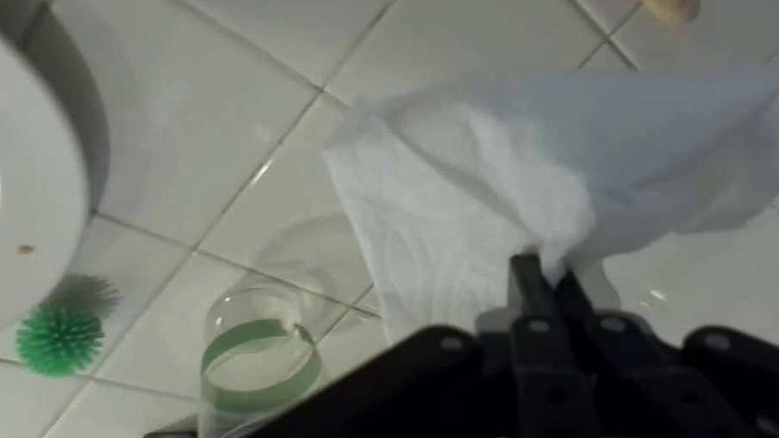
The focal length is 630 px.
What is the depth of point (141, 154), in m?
0.29
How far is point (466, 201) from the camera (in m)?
0.17
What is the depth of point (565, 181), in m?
0.16
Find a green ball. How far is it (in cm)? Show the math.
Position in the image: (59, 338)
Edges: (50, 376), (66, 308)
Apparent size = √((66 − 50)² + (376 − 308)²) = 70 px
Actual size ≈ 3.5 cm
Depth = focal length × actual size / apparent size = 630 × 3.5 / 70 = 31.5 cm
